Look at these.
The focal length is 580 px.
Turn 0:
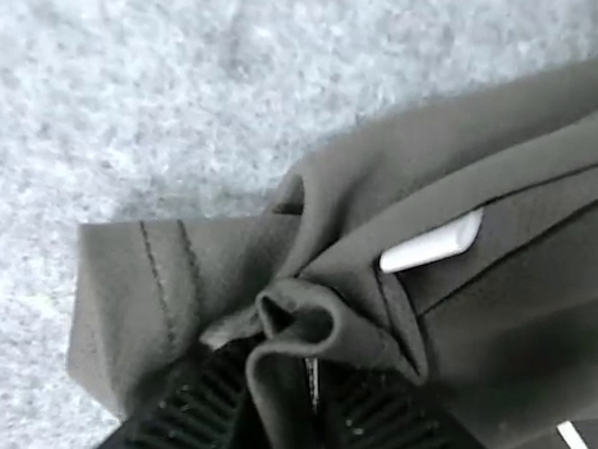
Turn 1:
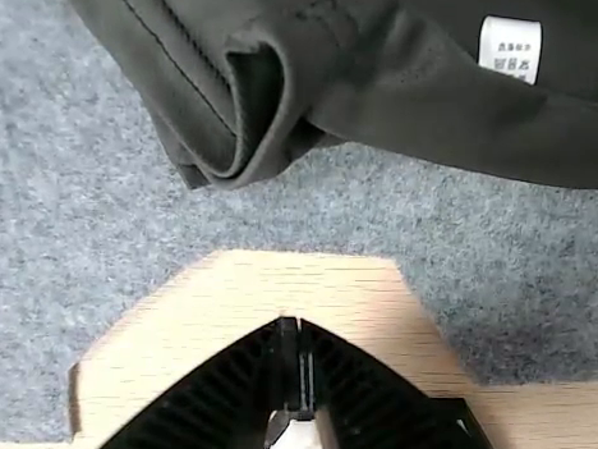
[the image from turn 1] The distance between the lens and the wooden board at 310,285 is one hundred ninety-five millimetres.
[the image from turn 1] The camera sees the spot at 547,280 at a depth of one hundred ninety-two millimetres.
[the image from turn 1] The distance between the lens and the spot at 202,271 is one hundred ninety-three millimetres.
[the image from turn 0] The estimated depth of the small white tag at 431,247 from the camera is one hundred seventeen millimetres.
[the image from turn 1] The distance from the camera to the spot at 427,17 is one hundred fifty-six millimetres.
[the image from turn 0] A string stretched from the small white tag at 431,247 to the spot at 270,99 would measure forty-five millimetres.
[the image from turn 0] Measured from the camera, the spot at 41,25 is one hundred fourteen millimetres away.
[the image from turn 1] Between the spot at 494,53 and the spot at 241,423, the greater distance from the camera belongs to the spot at 494,53.
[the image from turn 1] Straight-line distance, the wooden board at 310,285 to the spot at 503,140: seventy-seven millimetres.
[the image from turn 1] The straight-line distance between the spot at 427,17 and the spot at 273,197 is sixty-eight millimetres.
